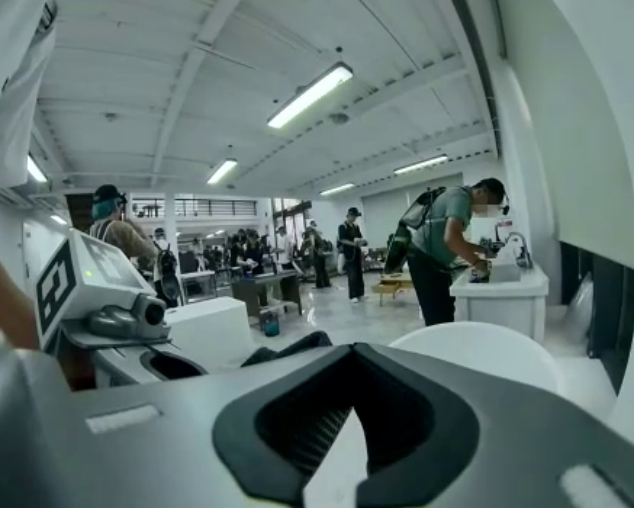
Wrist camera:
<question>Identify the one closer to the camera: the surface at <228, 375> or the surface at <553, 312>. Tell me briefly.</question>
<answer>The surface at <228, 375>, I think.</answer>
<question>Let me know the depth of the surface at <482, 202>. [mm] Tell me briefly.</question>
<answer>About 1172 millimetres.</answer>
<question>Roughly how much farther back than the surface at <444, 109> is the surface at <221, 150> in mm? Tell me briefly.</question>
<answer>958 millimetres more distance.</answer>
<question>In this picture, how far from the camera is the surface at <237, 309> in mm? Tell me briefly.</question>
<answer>Around 2356 millimetres.</answer>
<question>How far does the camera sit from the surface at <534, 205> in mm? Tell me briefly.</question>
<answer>1124 millimetres.</answer>
